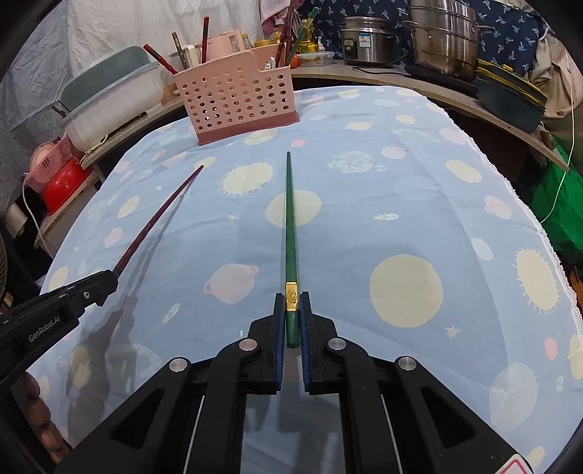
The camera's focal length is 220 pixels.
Pixel x=311, y=402 sits 10.1 cm from the camera.
The distance from the camera to pixel x=101, y=237 comes out to 24.4 cm.
Measured point to point, pixel x=219, y=240 and pixel x=311, y=402 are 15.0 cm apart.
In terms of distance to the camera, between pixel x=228, y=277 and pixel x=219, y=240 the larger belongs to pixel x=219, y=240.
